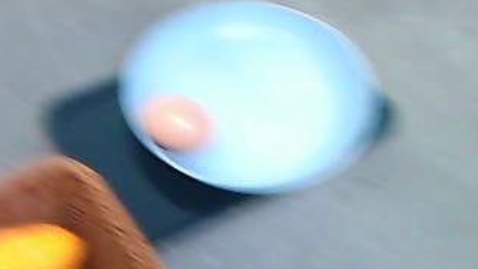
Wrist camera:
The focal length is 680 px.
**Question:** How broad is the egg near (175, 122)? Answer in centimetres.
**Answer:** 5.7 cm

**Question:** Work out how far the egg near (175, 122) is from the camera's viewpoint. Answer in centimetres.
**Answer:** 54.4 cm

